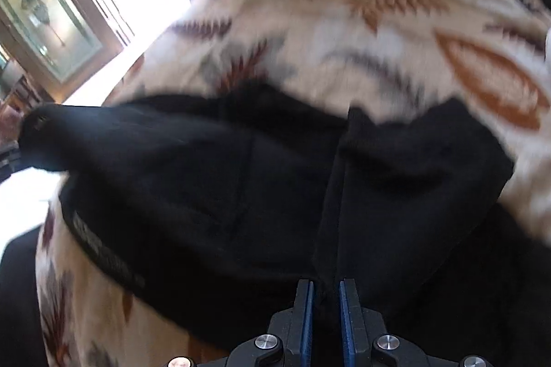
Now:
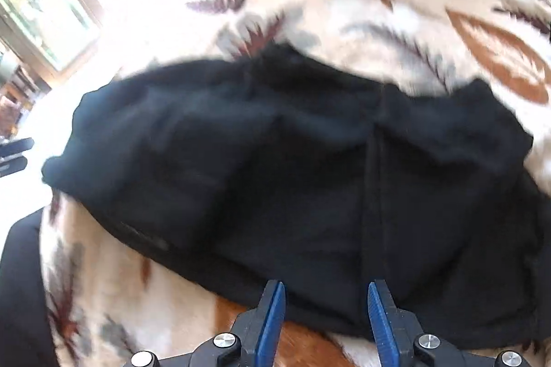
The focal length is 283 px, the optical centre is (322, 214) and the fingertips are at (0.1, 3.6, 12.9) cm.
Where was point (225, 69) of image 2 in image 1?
[202, 104]
